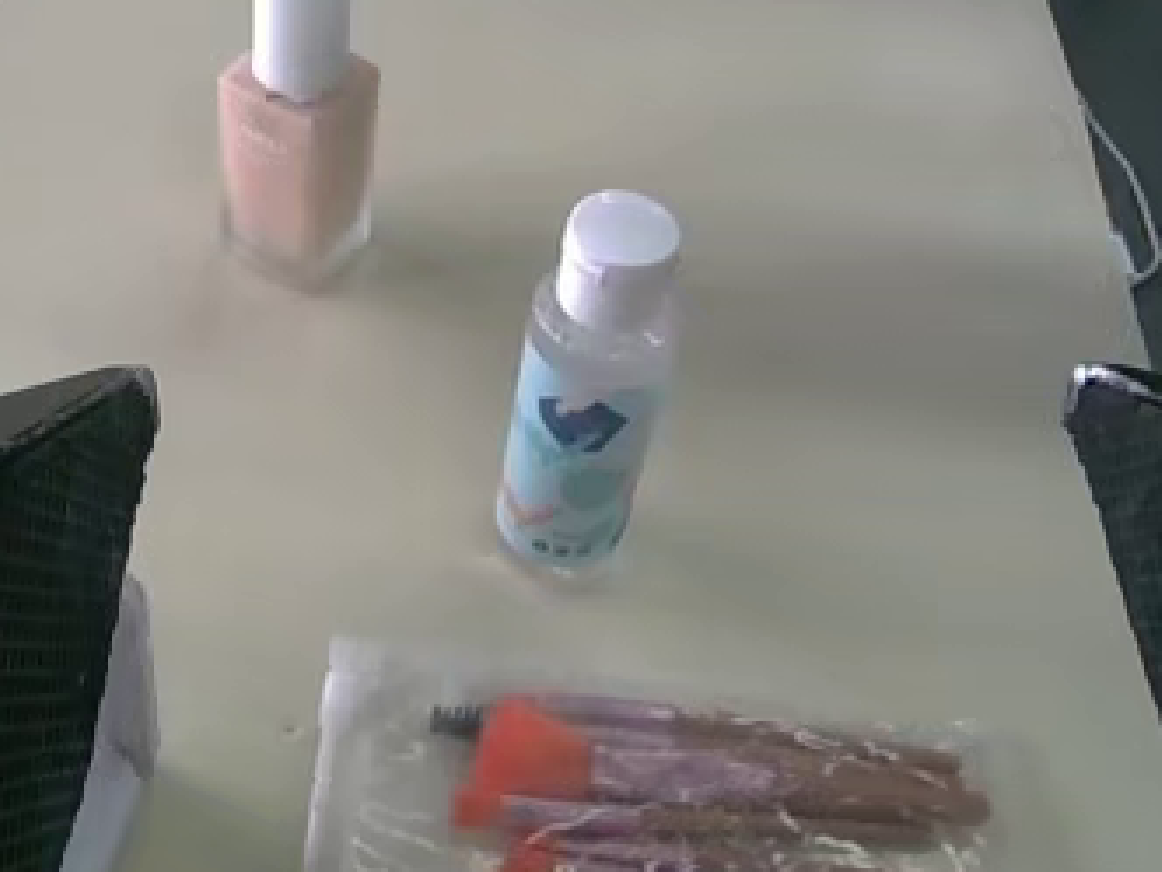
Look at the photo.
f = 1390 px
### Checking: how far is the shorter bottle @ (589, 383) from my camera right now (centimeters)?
~28.8 centimeters.

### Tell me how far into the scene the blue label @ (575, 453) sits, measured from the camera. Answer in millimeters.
~302 millimeters.

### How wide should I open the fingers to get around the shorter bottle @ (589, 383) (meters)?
~0.033 meters.

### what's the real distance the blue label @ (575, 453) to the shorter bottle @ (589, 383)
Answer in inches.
~0.8 inches.

